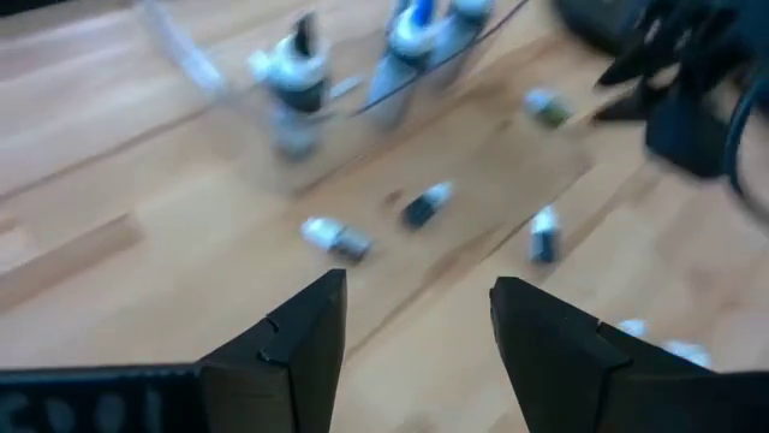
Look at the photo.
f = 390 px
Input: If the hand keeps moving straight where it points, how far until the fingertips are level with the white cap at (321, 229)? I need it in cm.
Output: Approximately 16 centimetres.
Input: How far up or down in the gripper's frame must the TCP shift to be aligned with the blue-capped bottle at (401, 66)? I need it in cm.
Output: The gripper should go 6 centimetres up.
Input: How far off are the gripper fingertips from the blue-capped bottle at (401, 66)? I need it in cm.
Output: 20 centimetres in a straight line.
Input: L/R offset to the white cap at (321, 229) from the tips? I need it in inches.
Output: It's 2 inches to the left.
